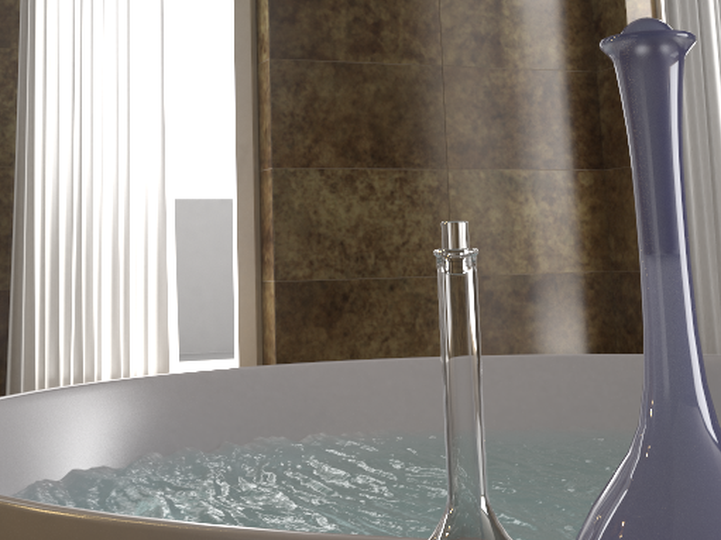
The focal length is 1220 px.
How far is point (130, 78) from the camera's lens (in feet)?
12.2

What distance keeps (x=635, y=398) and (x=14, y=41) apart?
2121mm

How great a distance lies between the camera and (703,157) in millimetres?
3870

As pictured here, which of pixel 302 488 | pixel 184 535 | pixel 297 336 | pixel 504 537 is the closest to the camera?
pixel 504 537

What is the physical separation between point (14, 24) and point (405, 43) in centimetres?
132

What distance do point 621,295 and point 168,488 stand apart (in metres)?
2.79

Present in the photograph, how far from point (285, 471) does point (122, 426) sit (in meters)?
0.34

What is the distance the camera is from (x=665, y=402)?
69cm

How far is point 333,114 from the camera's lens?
4014 millimetres

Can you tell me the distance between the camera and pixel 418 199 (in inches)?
163

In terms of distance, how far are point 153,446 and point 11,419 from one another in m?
0.32

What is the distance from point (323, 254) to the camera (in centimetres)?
400

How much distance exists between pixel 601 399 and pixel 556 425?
0.10 meters

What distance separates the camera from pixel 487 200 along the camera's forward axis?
4.25m

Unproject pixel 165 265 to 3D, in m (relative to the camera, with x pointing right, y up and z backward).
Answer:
(-0.59, 0.01, -3.72)

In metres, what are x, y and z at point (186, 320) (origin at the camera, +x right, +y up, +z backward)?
(-0.90, -0.25, -6.47)

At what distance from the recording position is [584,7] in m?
4.43

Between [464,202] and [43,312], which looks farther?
[464,202]

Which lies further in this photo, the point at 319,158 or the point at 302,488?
the point at 319,158

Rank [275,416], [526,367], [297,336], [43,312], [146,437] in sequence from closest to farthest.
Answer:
[146,437], [275,416], [526,367], [43,312], [297,336]

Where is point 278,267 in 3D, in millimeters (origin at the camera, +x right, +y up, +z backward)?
(-260, 13, -3932)

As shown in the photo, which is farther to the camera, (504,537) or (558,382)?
(558,382)

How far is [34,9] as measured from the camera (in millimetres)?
3566
